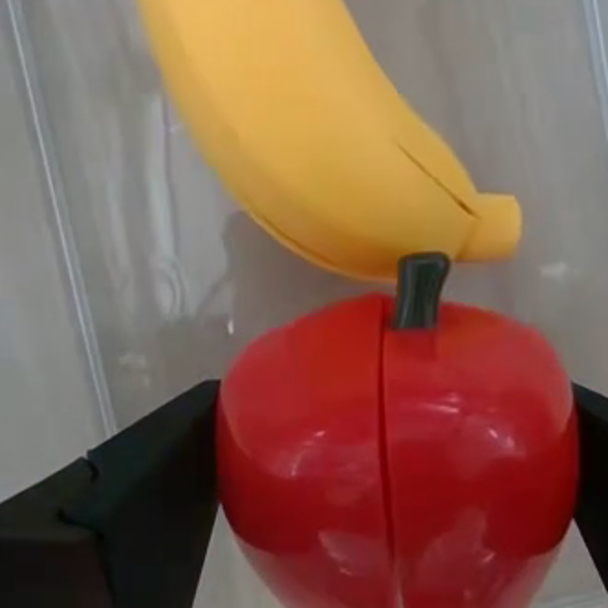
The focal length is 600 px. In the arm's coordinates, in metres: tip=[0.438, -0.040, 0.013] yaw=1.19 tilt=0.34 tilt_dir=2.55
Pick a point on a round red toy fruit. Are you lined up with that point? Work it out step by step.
Round red toy fruit: pixel (398, 434)
Going straight down, the gripper lands at: (398, 414)
Offset right in the image ~ -0.005 m
Offset up in the image ~ 0.004 m
Image right, in the arm's axes = (cos(yaw), sin(yaw)) = (cos(1.19), sin(1.19)) = (0.372, 0.928)
Image up, in the arm's axes = (-sin(yaw), cos(yaw)) = (-0.928, 0.372)
Move = offset right * image right + offset up * image up = -0.005 * (0.372, 0.928) + 0.004 * (-0.928, 0.372) = (-0.006, -0.003) m
Target = tip + move = (0.438, -0.040) + (-0.006, -0.003) = (0.432, -0.043) m
Distance to move = sqrt((-0.006)**2 + (-0.003)**2) = 0.007 m
Lined up (within 0.02 m)? 0.007 < 0.02, so yes
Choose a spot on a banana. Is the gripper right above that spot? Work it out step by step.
Banana: pixel (345, 176)
Going straight down, the gripper lands at: (398, 414)
Offset right in the image ~ -0.011 m
Offset up in the image ~ 0.038 m
Image right, in the arm's axes = (cos(yaw), sin(yaw)) = (cos(1.19), sin(1.19)) = (0.372, 0.928)
Image up, in the arm's axes = (-sin(yaw), cos(yaw)) = (-0.928, 0.372)
Move = offset right * image right + offset up * image up = -0.011 * (0.372, 0.928) + 0.038 * (-0.928, 0.372) = (-0.039, 0.004) m
Target = tip + move = (0.438, -0.040) + (-0.039, 0.004) = (0.399, -0.036) m
Distance to move = sqrt((-0.039)**2 + 0.004**2) = 0.039 m
Lined up (within 0.02 m)? 0.039 >= 0.02, so no
